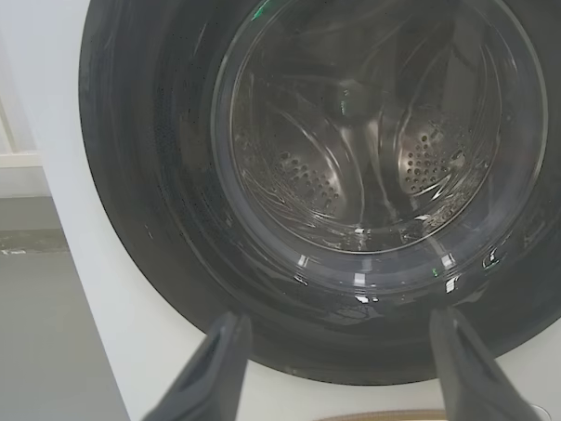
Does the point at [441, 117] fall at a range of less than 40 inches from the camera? yes
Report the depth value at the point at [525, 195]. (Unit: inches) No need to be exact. 16 inches
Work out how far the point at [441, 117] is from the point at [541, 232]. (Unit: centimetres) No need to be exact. 14 centimetres
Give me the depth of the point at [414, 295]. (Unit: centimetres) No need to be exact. 45 centimetres
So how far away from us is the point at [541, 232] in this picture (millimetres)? 395 millimetres
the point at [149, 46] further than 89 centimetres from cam no
